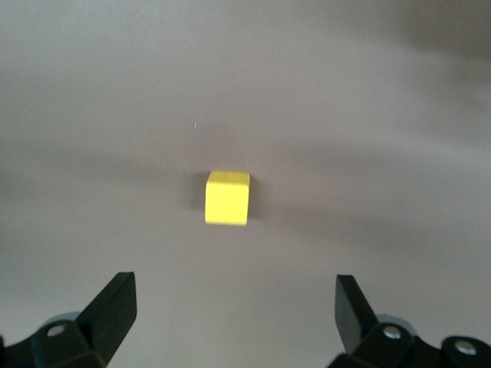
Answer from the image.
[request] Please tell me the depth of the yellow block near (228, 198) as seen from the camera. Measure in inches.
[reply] About 15.5in from the camera.
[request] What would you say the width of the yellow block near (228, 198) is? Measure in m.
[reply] Maybe 0.051m.
